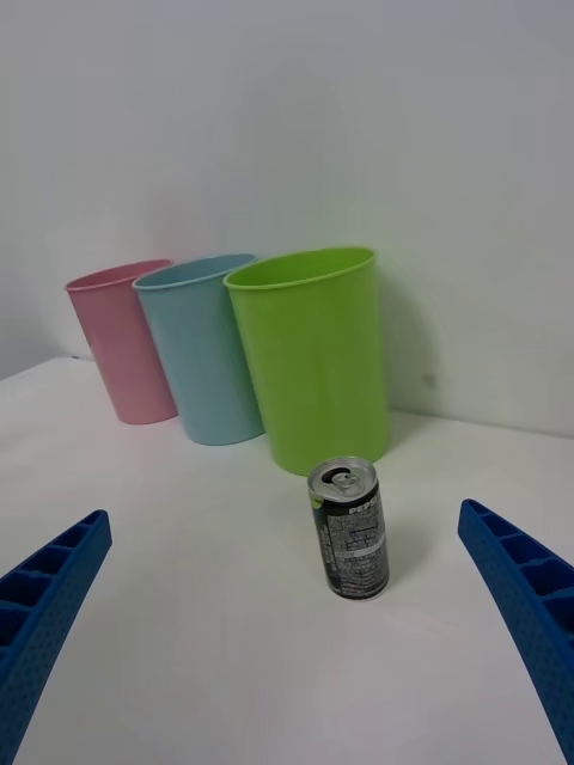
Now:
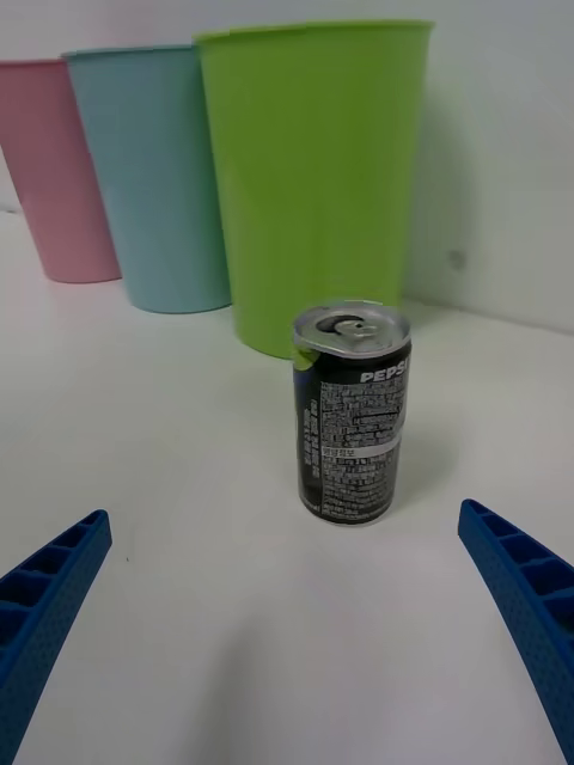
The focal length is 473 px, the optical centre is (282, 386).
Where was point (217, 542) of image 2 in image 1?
[277, 619]
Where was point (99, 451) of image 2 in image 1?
[189, 563]
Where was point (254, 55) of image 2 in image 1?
[263, 298]
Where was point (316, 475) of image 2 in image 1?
[334, 569]
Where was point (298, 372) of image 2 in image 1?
[314, 509]
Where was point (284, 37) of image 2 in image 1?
[281, 289]
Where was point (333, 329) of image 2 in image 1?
[331, 480]
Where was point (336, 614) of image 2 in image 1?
[356, 659]
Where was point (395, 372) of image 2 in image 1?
[369, 505]
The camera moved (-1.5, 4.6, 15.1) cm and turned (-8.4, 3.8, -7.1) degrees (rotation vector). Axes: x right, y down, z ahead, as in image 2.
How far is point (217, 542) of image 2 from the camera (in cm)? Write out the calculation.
Match in image 1: (277, 619)
Lens distortion: small
Corrected for the turn = (277, 619) rotated by (8.4, -3.8, 7.1) degrees = (224, 535)
Parallax in x = 224 - 217 = 7 px, too small to triangulate
Depth by eye ≈ 23.8 cm
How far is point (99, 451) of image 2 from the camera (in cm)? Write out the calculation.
Match in image 1: (189, 563)
Lens distortion: small
Corrected for the turn = (189, 563) rotated by (8.4, -3.8, 7.1) degrees = (144, 476)
Parallax in x = 144 - 99 = 45 px
Pixels from centre = 144 - 282 = -138 px
Depth = (focal length × move right - pixels from centre × move ahead) / parallax = (473 × (-1.5) - (-138) × 15.1) / 45 = (-709.5 - (-2083.8)) / 45 = 1374.3 / 45 = 30.5 cm
